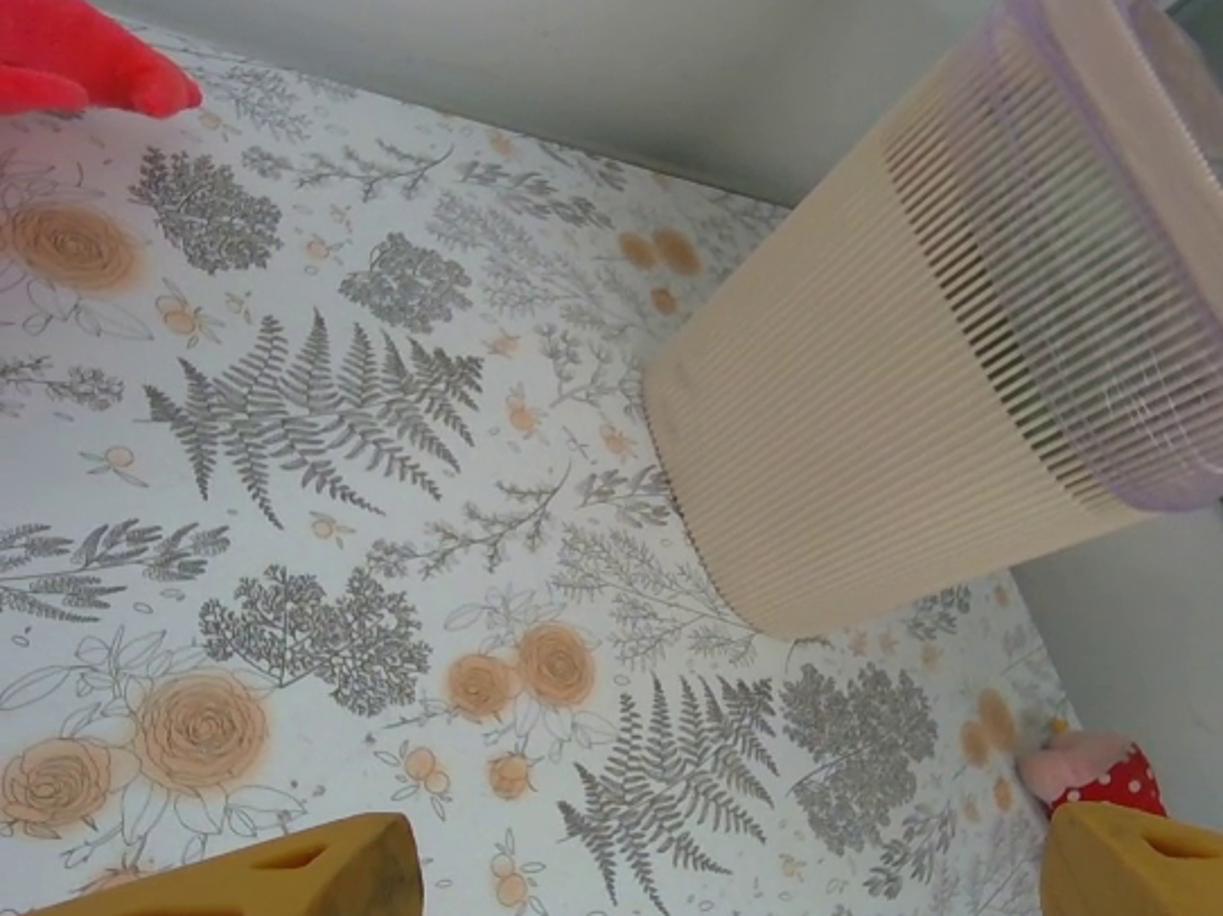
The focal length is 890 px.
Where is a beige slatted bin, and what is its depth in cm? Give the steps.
Location: (903, 434)
Edges: (923, 81), (1075, 541)
Apparent size = √((1075 - 923)² + (541 - 81)²) = 484 px
Actual size ≈ 20.5 cm
Distance from the camera = focal length · actual size / apparent size = 890 · 20.5 / 484 = 37.7 cm
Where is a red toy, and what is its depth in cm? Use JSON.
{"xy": [66, 57], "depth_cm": 31.7}
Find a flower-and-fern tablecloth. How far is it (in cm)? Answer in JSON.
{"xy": [341, 569], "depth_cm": 35.6}
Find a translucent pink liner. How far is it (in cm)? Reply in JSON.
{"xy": [1149, 294], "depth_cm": 30.1}
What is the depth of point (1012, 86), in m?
0.33
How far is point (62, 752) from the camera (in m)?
0.27
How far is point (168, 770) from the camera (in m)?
0.29
